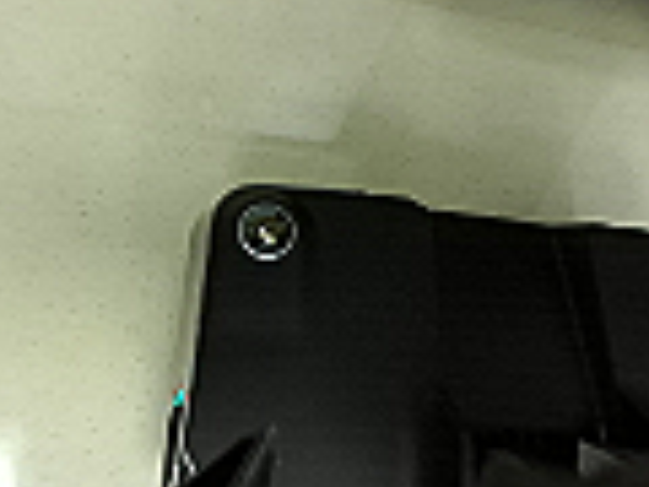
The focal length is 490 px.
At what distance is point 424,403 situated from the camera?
0.44 m

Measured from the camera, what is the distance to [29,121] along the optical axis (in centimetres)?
74.8

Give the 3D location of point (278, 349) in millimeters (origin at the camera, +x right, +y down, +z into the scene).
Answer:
(-41, 95, 442)

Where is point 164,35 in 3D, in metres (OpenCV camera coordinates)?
(-0.262, -0.343, 0.820)

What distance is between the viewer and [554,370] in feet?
1.67

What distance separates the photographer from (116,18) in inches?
31.93

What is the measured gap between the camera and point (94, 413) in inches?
26.30

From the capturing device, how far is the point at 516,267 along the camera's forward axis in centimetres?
55.5

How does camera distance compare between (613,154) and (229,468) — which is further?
(613,154)

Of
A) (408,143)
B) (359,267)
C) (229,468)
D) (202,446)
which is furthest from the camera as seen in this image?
(408,143)

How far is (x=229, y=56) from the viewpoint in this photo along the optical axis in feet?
2.73

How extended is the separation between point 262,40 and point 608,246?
63.7 cm

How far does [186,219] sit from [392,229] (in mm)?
377

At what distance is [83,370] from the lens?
26.75 inches

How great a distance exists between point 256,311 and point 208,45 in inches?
22.17

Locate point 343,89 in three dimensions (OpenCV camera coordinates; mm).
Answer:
(34, -272, 863)

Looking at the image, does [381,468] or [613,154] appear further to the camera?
[613,154]

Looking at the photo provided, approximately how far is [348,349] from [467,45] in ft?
2.42

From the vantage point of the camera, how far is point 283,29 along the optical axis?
34.17 inches

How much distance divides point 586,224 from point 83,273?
0.67 metres

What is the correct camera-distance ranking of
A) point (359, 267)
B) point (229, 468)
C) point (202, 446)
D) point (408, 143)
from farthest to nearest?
1. point (408, 143)
2. point (359, 267)
3. point (202, 446)
4. point (229, 468)

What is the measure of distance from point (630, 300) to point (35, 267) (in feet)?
2.49
